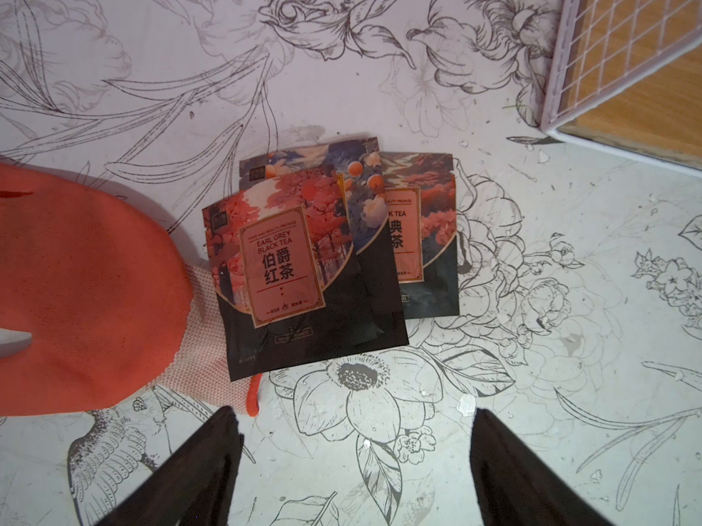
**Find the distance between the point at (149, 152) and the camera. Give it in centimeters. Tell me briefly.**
Looking through the camera, the point at (149, 152) is about 16.8 cm away.

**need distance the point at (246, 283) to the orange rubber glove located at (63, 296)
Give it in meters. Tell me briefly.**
The point at (246, 283) and the orange rubber glove located at (63, 296) are 0.094 m apart.

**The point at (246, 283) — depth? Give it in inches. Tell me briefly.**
The point at (246, 283) has a depth from the camera of 5.9 in.

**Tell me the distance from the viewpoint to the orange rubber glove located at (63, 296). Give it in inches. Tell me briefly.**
The distance from the camera to the orange rubber glove located at (63, 296) is 6.1 in.

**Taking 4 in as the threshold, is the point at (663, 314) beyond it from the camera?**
yes

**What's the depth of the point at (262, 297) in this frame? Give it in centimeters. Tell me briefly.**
Looking through the camera, the point at (262, 297) is about 14.8 cm away.

